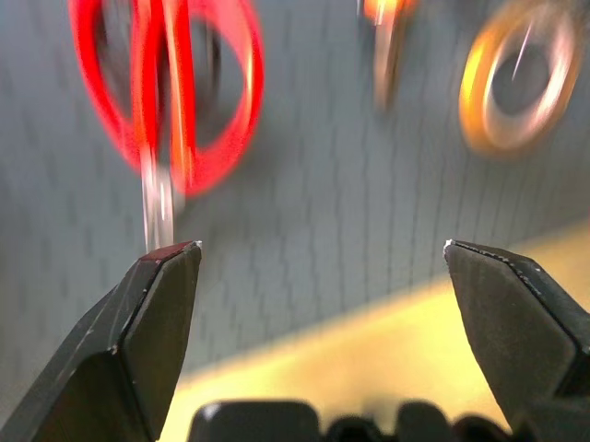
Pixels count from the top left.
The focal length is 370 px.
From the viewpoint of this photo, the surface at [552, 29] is 26.1 cm away.
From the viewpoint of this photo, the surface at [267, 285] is 31.2 cm away.
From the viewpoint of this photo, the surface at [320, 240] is 31.4 cm away.
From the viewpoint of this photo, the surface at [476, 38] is 28.0 cm away.
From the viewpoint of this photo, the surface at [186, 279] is 9.2 cm away.
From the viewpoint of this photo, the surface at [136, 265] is 7.8 cm away.
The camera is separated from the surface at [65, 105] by 21.4 cm.
